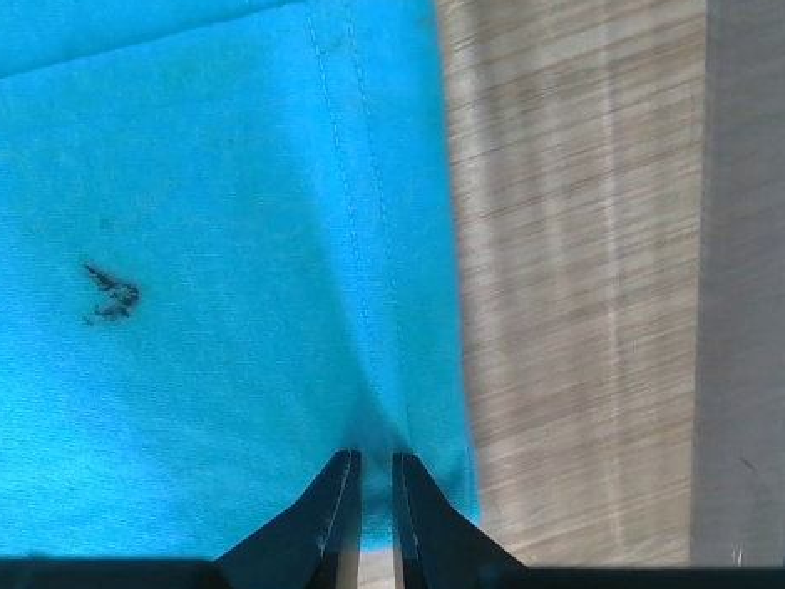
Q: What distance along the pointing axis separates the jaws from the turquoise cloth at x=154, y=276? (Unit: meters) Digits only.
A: 0.019
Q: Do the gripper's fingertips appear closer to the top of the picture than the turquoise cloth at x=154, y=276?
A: no
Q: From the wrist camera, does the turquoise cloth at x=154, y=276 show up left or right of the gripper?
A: left
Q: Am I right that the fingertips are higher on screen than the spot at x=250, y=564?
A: yes
